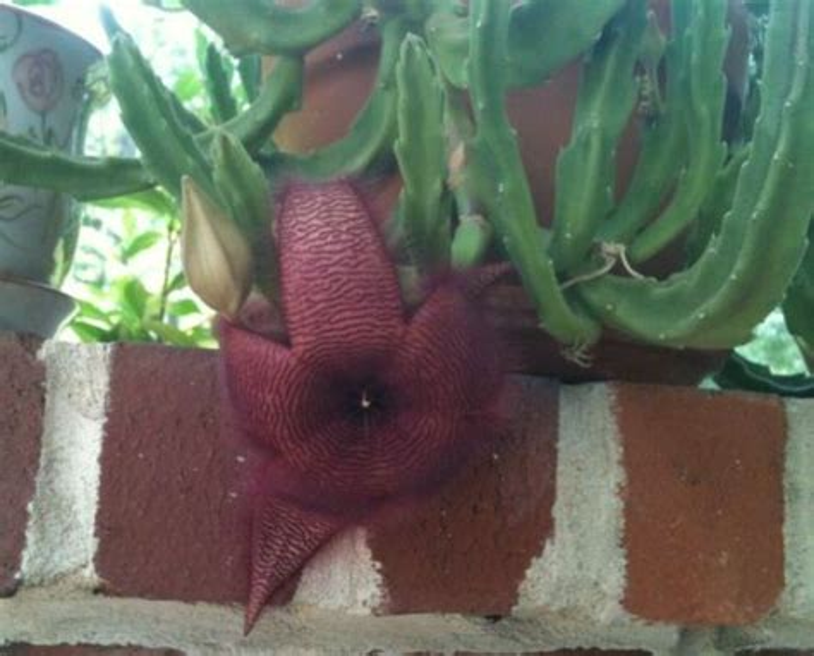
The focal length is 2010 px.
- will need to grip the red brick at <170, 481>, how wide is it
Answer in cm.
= 6
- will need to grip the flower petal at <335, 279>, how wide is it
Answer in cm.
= 4
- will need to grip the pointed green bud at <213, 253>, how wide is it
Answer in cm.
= 2
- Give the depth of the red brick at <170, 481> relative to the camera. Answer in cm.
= 75
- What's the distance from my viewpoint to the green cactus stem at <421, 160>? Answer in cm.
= 70
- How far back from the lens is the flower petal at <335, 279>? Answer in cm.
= 69
